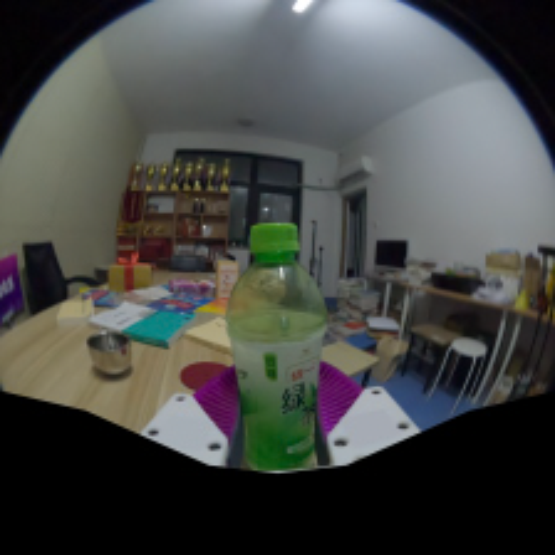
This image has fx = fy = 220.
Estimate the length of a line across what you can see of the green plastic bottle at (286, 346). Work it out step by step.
Actual span ~ 4.2 cm
Edges: (231, 346), (320, 346)
Apparent span = 320 - 231 = 89 px
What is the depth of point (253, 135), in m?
3.126
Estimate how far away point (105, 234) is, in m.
2.079
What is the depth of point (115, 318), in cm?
42.1
